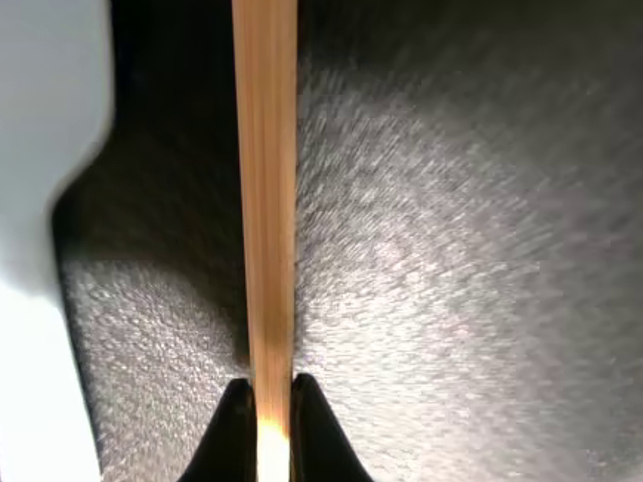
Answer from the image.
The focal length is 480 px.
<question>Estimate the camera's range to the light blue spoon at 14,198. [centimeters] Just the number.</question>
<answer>7.2</answer>
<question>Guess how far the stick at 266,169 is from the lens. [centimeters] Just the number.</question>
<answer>7.6</answer>
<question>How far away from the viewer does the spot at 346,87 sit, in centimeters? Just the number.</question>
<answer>7.5</answer>
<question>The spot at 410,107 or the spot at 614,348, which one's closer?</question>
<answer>spot at 410,107</answer>
